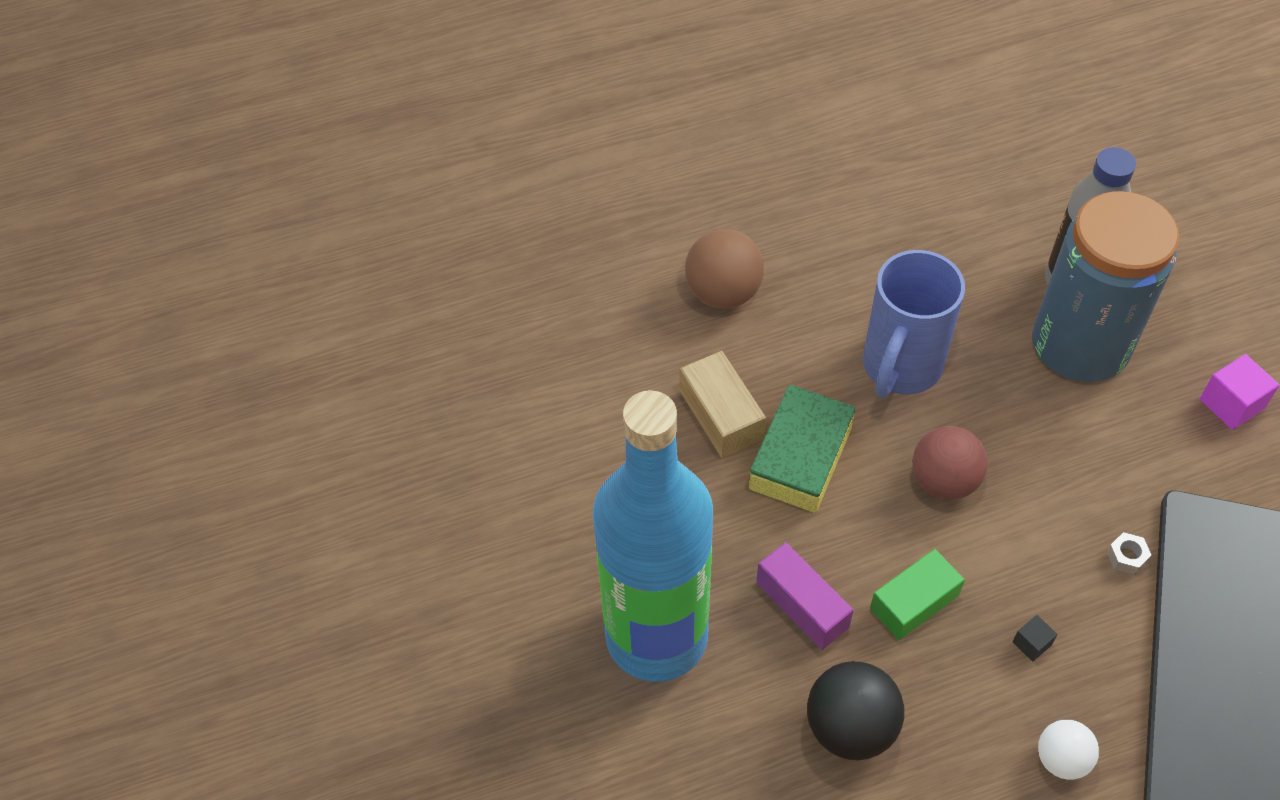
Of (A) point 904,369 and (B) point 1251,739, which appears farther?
(A) point 904,369

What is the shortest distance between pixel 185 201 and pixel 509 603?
51.4cm

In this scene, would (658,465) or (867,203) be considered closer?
(658,465)

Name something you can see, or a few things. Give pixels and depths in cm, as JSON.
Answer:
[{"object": "block", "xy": [916, 594], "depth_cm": 103.1}, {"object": "mug", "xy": [909, 335], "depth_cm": 109.4}]

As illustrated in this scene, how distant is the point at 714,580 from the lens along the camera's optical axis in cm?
107.2

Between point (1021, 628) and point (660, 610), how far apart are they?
0.919ft

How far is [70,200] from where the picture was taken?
1298 millimetres

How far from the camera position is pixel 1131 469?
3.665ft

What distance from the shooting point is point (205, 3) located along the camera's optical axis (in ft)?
4.726

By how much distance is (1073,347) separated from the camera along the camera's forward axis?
1.127m

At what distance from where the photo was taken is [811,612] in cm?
102.0

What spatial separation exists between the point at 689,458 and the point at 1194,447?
401 mm

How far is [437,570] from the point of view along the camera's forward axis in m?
1.082

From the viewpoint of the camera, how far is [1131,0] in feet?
4.633

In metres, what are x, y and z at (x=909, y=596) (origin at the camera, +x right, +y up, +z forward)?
(0.196, -0.143, 1.030)

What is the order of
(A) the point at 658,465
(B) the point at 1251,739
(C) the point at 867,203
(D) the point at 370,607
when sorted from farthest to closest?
(C) the point at 867,203, (D) the point at 370,607, (B) the point at 1251,739, (A) the point at 658,465

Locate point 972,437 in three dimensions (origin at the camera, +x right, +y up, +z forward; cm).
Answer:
(25.2, -2.8, 107.7)

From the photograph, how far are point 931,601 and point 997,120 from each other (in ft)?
1.706
